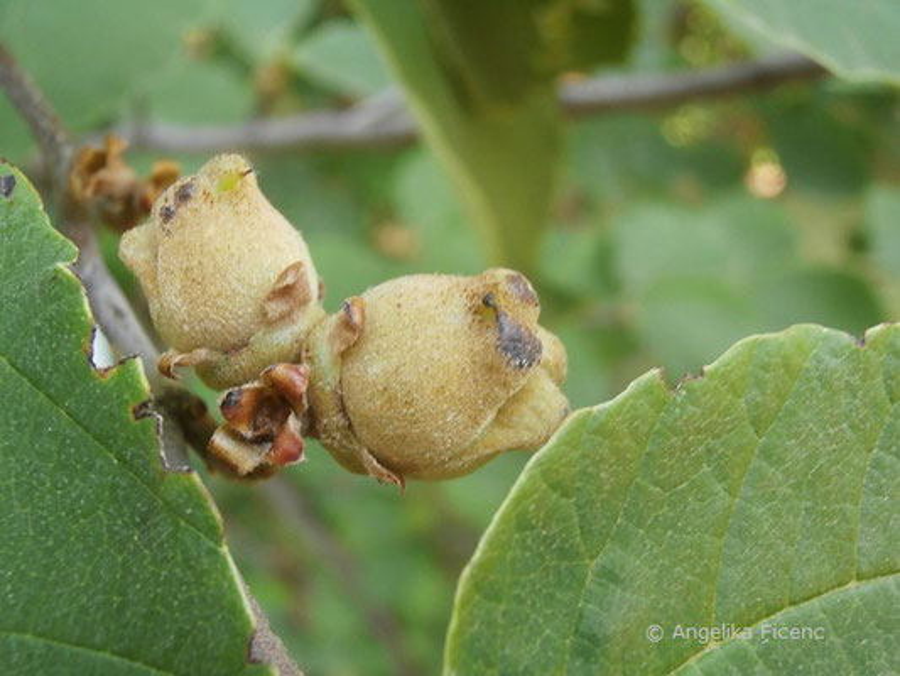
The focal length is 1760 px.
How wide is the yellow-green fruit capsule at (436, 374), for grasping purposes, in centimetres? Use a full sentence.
The real-world width of the yellow-green fruit capsule at (436, 374) is close to 1.0cm.
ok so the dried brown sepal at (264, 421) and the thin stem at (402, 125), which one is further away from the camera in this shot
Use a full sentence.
Ranking the dried brown sepal at (264, 421) and the thin stem at (402, 125) by depth, the farther comes out as the thin stem.
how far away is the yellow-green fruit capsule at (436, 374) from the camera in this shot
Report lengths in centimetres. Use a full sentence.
From the lens, the yellow-green fruit capsule at (436, 374) is about 8.4cm away.
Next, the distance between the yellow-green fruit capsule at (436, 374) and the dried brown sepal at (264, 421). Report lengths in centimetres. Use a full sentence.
Measured in 3D, the distance from the yellow-green fruit capsule at (436, 374) to the dried brown sepal at (264, 421) is 0.9cm.
